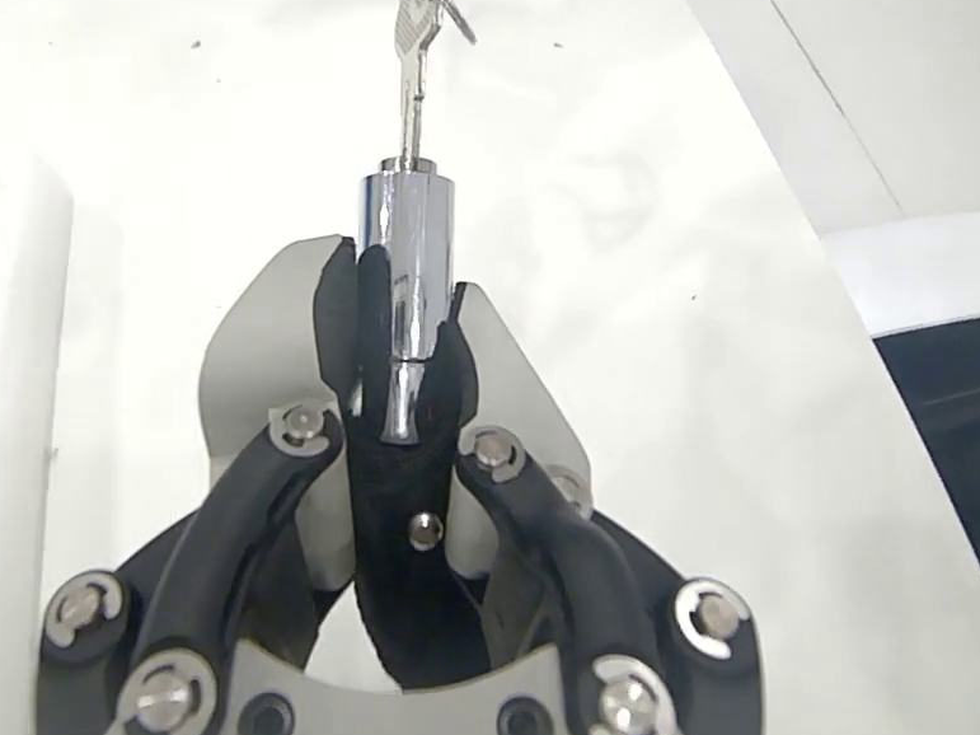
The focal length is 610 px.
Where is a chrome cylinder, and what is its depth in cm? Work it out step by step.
Location: (403, 204)
Edge pixels: (406, 165), (406, 444)
Span in the image = 444 - 165 = 279 px
True span ≈ 5.2 cm
Depth = focal length * true span / span in the image = 610 * 5.2 / 279 = 11.4 cm
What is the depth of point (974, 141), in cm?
119.4
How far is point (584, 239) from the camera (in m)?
0.338
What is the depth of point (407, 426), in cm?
10.4
